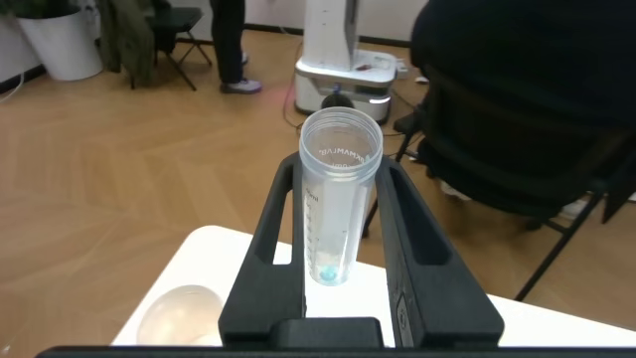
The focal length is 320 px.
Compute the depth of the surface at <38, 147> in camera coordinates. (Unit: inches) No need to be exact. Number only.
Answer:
66
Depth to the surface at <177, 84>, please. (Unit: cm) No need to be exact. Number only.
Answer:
223
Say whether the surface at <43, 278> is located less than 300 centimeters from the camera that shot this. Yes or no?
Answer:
Yes
